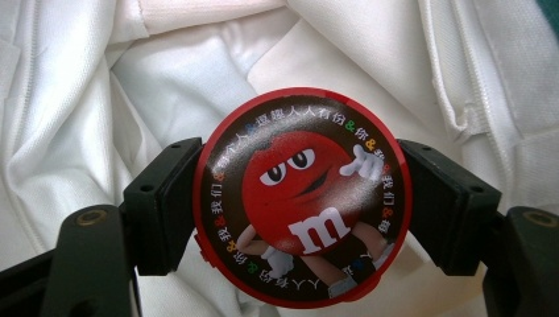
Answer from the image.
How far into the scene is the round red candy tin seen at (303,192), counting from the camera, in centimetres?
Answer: Approximately 8.3 centimetres.
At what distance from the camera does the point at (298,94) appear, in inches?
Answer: Approximately 3.4 inches.
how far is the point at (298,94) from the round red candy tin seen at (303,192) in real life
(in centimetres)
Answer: Approximately 3.0 centimetres.
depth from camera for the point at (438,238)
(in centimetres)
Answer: Approximately 8.0 centimetres.
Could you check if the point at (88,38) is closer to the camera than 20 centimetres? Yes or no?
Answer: Yes.
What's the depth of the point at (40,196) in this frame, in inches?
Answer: Approximately 5.2 inches.
